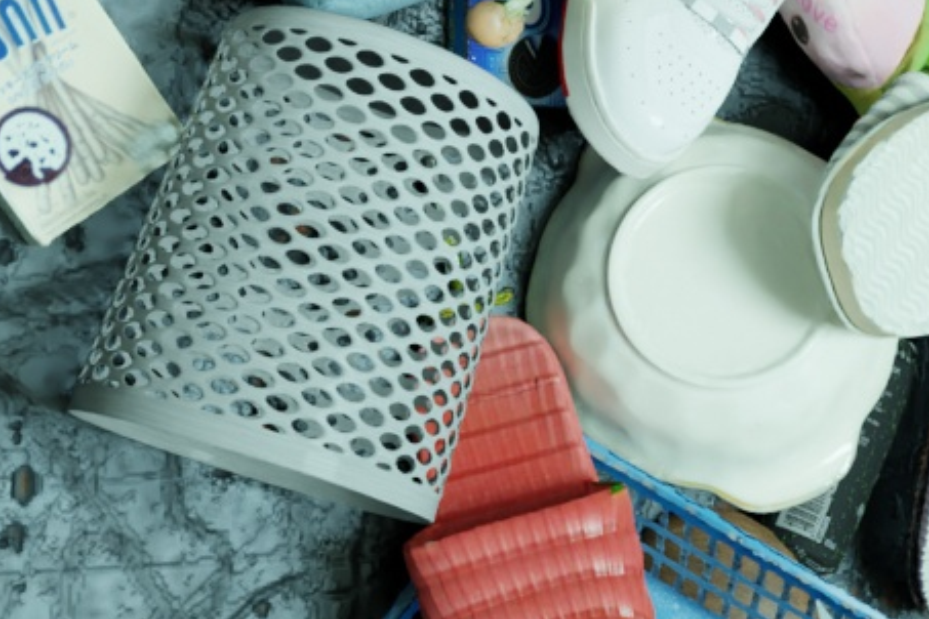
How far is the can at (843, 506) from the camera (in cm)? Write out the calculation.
Edges: (923, 342), (776, 536)
Actual size ≈ 13.3 cm
Size in the image = √((923 - 776)² + (536 - 342)²) = 243 px
Focal length ≈ 1880 px
Depth = focal length · actual size / size in the image = 1880 · 13.3 / 243 = 102.9 cm
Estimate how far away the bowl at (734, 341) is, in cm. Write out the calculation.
Edges: (739, 124), (739, 509)
Actual size ≈ 18.9 cm
Size in the image = 509 - 124 = 385 px
Depth = focal length · actual size / size in the image = 1880 · 18.9 / 385 = 92.3 cm
